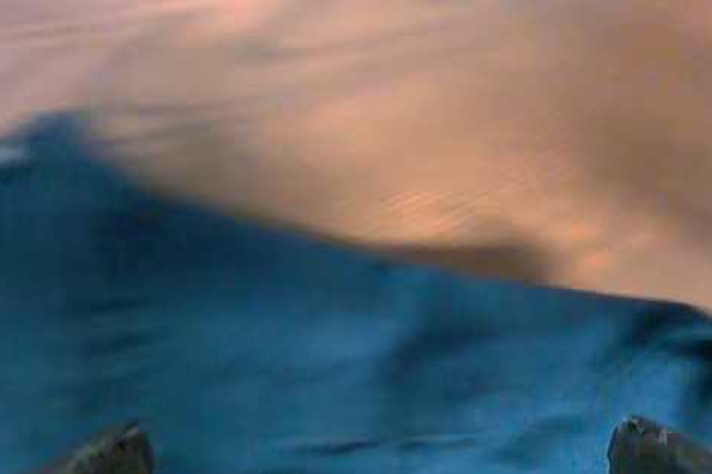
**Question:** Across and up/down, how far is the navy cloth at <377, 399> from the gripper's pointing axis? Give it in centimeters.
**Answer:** Left 0.3cm, down 11.5cm.

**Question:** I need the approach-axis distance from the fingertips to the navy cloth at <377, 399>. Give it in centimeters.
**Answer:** 14.7cm.

